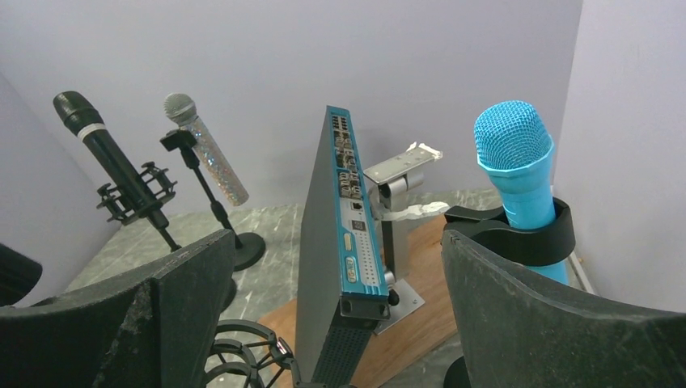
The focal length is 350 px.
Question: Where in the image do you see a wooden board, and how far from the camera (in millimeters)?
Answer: (421, 322), 567 mm

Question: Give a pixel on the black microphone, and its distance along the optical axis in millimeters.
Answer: (109, 158), 488 mm

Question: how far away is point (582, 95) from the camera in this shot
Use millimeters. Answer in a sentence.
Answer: Looking through the camera, point (582, 95) is about 599 mm away.

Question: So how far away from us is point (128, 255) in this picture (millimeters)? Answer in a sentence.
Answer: Judging by eye, point (128, 255) is 892 mm from the camera.

